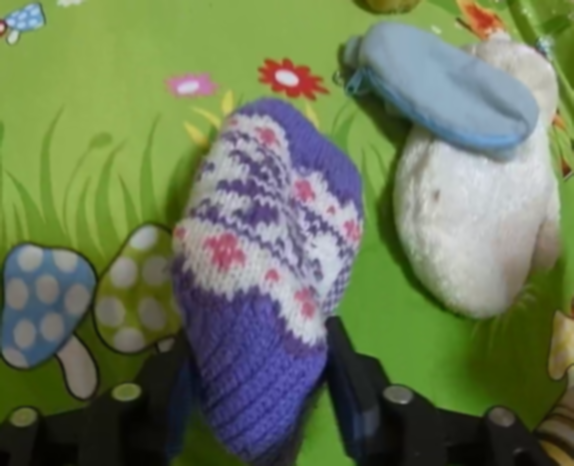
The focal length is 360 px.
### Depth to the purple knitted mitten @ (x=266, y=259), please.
3.5 inches.

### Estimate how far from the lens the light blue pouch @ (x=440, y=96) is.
7.1 inches.

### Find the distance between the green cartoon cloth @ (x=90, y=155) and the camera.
5.5 inches.

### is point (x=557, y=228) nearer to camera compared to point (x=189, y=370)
No.

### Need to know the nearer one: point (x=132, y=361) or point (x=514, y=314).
Point (x=132, y=361).

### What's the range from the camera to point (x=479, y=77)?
7.3 inches.

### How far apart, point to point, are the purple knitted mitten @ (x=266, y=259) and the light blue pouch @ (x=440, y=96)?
6.1 inches.

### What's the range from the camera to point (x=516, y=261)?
6.9 inches.

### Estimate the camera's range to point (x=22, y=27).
5.8 inches.

